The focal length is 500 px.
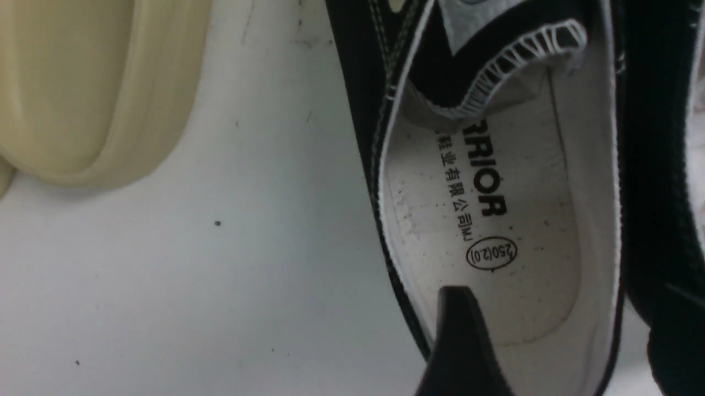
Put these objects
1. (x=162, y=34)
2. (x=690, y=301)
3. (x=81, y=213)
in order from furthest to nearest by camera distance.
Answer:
1. (x=81, y=213)
2. (x=162, y=34)
3. (x=690, y=301)

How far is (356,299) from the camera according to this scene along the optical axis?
0.21m

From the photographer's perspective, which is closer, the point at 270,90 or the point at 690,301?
the point at 690,301

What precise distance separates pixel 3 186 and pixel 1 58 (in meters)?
0.07

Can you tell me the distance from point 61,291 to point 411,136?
19.5cm

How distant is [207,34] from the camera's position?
219 mm

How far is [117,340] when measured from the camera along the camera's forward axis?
0.798 ft

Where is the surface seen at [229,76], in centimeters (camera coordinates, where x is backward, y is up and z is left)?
(-21.8, 5.5, 5.3)

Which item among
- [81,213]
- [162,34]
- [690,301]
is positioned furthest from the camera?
[81,213]

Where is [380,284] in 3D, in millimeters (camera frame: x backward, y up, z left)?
(-208, -34, -12)

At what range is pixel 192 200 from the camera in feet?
0.74

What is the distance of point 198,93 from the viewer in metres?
0.22

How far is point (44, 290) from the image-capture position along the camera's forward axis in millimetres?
251

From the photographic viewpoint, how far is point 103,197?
0.781 ft

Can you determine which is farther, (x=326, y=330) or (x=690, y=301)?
(x=326, y=330)

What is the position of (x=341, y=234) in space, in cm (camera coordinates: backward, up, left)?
(-21.1, -1.3, 0.5)

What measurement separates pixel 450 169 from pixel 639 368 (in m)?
0.11

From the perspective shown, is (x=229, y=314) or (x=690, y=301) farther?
(x=229, y=314)

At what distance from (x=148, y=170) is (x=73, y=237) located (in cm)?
5.6

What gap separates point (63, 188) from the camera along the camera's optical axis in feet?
0.80

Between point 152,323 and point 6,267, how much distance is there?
0.09 m

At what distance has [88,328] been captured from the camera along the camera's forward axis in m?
0.25

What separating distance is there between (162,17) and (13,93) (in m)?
0.08
